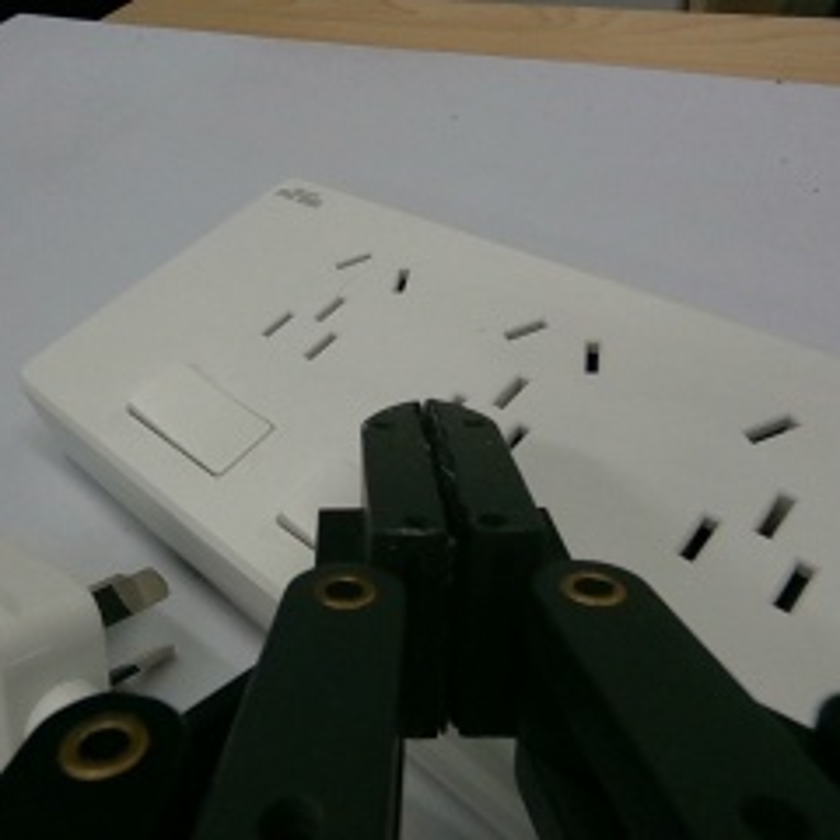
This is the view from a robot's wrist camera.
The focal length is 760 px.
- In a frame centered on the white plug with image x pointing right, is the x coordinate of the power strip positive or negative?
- positive
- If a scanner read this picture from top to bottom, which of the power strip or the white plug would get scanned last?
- the white plug
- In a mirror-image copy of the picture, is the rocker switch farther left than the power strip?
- no
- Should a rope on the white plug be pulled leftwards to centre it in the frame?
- no
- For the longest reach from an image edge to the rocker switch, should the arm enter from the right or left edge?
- right
